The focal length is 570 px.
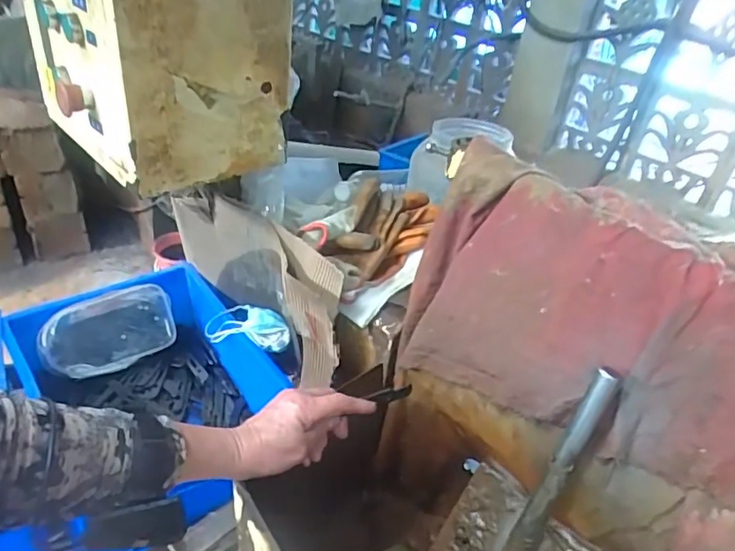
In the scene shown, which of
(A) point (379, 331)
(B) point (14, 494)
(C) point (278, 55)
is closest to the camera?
(B) point (14, 494)

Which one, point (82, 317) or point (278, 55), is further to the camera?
point (82, 317)

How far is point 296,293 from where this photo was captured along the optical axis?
2.221 ft

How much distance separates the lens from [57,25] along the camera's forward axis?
61.7 cm

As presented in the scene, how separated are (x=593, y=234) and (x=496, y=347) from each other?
0.142 m

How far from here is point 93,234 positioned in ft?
7.189

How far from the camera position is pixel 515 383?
0.537 metres

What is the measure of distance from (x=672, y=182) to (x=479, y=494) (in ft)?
7.847

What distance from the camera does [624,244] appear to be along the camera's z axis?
0.539 metres

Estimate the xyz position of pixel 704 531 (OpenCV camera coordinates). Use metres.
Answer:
(0.253, 0.192, 0.436)

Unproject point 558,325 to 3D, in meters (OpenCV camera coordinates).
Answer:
(0.176, 0.047, 0.532)

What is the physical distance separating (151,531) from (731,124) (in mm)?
2643

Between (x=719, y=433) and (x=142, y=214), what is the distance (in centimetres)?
212.8

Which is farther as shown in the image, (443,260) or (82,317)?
(82,317)

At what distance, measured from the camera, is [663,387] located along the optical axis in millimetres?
473

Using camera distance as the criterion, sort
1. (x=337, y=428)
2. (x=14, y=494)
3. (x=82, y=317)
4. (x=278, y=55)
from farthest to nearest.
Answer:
(x=82, y=317) > (x=278, y=55) > (x=337, y=428) > (x=14, y=494)

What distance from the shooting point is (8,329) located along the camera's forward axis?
83.7cm

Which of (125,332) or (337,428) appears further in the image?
(125,332)

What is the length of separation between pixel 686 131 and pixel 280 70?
237.8 centimetres

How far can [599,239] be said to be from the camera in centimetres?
54.7

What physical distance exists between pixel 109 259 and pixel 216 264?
5.157 feet

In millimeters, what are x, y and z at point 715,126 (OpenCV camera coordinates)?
(1434, -616, 2410)

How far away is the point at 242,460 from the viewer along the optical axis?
498mm
